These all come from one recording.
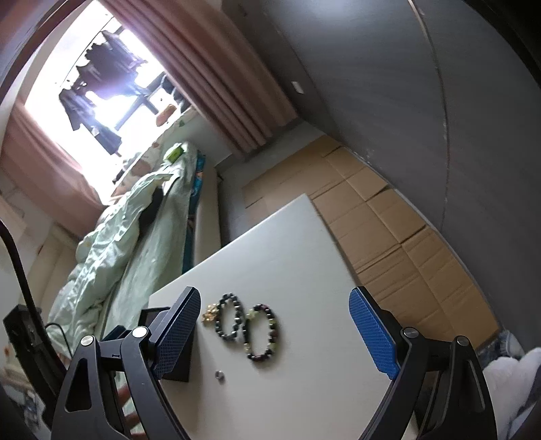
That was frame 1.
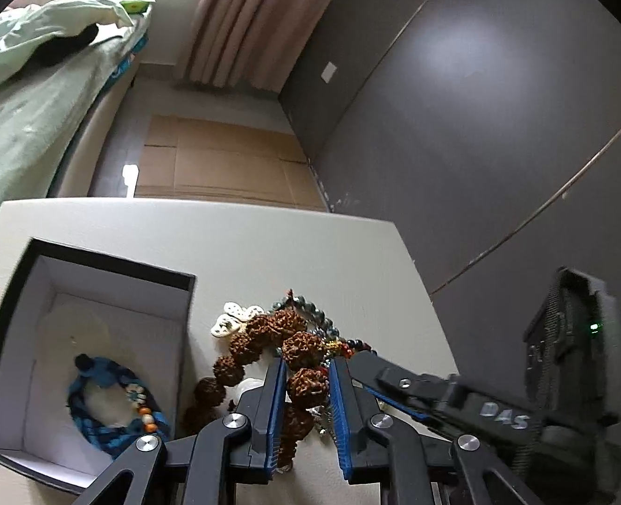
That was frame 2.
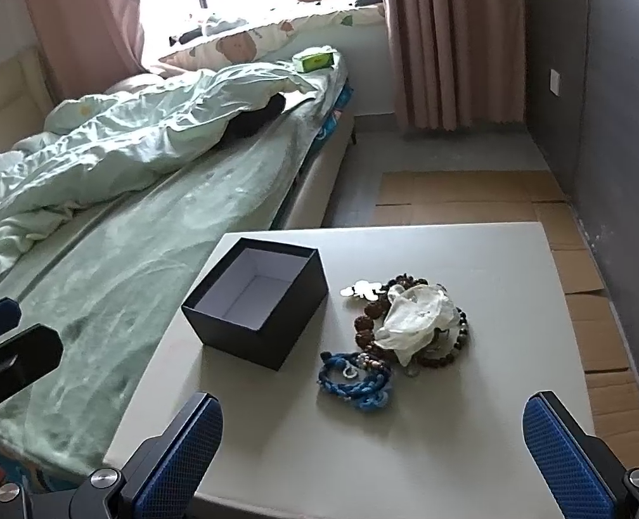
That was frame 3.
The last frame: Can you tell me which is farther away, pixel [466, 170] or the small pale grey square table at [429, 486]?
Pixel [466, 170]
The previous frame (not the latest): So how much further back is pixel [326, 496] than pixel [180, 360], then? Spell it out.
Three centimetres
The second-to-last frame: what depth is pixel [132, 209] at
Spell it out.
Twenty centimetres
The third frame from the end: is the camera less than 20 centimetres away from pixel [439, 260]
No
